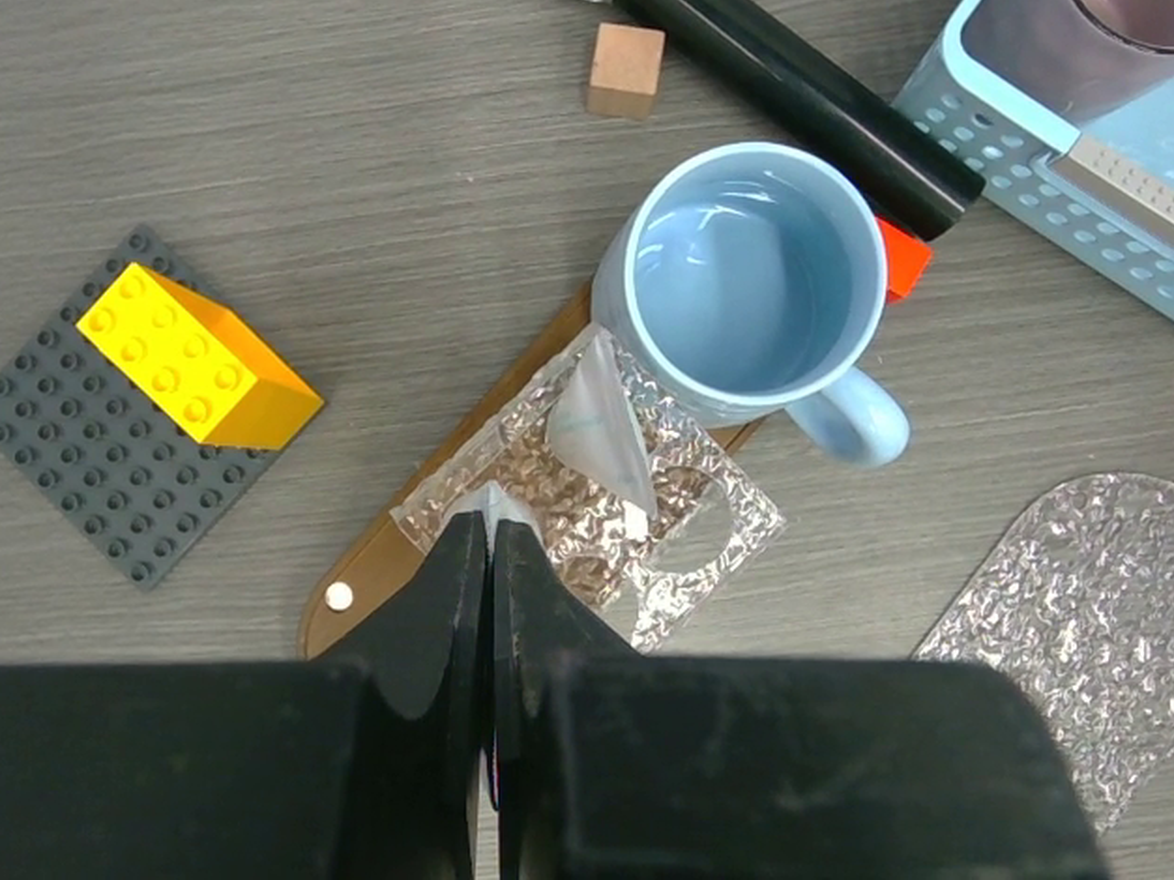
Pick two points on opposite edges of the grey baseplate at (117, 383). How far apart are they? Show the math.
Actual span ≈ 12.8 cm
Opposite edges: (50, 316), (234, 500)
Span in pixels = √((234 − 50)² + (500 − 316)²) = 260 px
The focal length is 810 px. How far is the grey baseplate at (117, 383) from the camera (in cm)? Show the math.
Distance = focal length × actual span ÷ span in pixels = 810 × 12.8 ÷ 260 = 39.9 cm
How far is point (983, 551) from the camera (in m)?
0.380
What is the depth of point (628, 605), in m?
0.282
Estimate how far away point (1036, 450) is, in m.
0.380
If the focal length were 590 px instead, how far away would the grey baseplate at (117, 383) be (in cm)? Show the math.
Distance = focal length × actual span ÷ span in pixels = 590 × 12.8 ÷ 260 = 29.0 cm
